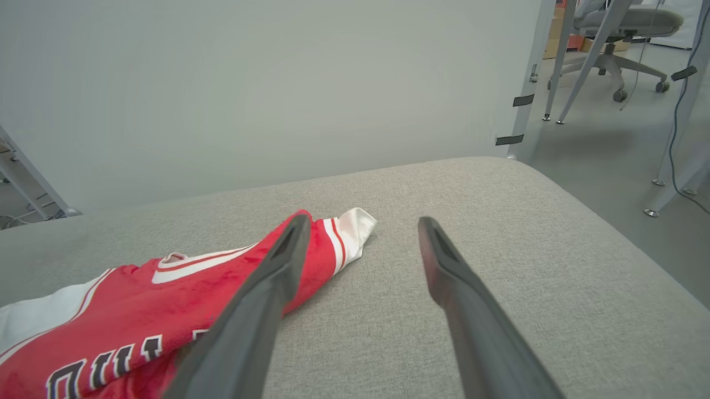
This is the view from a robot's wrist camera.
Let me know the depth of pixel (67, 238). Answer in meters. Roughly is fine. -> roughly 0.38 metres
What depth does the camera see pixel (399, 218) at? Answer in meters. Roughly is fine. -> roughly 0.34 metres
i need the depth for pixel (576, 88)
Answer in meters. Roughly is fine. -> roughly 1.36 metres
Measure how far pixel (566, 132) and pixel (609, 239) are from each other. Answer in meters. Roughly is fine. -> roughly 1.46 metres
